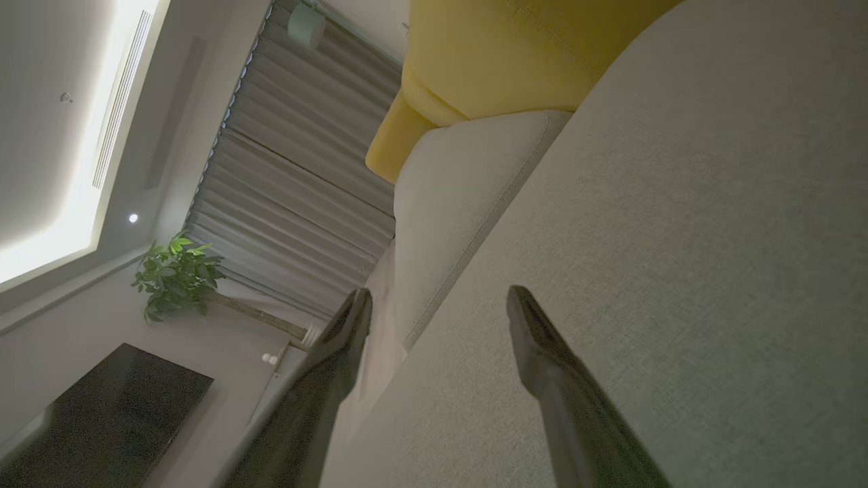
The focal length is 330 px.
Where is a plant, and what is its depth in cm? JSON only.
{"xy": [179, 273], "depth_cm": 295.2}
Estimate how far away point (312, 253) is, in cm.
383.4
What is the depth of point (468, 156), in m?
0.806
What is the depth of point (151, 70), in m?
2.449
